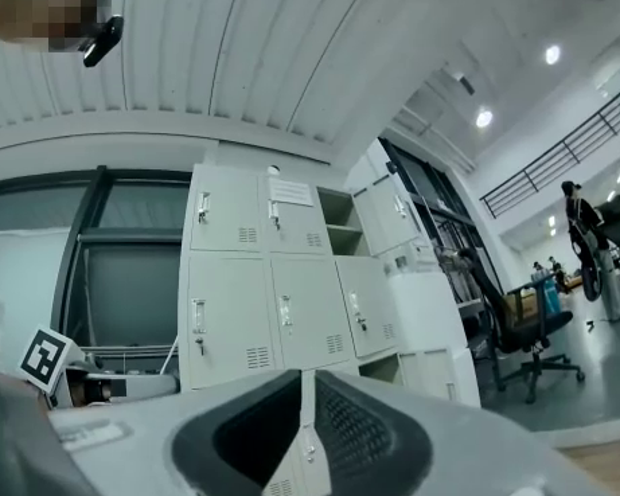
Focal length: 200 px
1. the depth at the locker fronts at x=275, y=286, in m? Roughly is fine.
Somewhere near 0.73m.
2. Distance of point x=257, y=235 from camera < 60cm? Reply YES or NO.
NO
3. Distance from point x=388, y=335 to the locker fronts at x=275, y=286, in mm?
550mm
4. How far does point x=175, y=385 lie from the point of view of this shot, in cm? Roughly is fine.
About 18cm from the camera.
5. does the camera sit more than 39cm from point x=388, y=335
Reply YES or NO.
YES
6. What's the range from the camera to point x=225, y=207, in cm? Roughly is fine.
I'd estimate 81cm.
